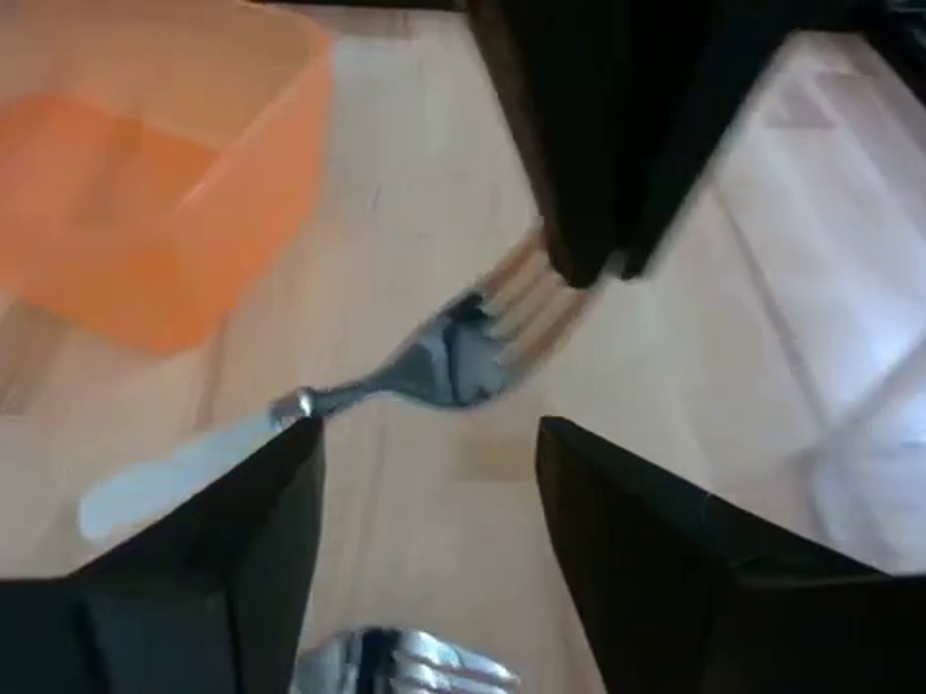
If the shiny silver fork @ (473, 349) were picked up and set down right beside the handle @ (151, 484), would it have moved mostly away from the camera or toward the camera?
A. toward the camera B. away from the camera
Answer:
B
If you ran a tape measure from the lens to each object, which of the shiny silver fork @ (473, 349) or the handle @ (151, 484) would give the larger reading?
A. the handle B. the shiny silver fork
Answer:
A
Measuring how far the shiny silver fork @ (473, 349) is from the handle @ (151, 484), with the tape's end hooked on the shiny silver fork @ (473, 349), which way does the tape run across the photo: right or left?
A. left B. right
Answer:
A
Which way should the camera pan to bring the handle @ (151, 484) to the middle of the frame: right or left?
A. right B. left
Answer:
B
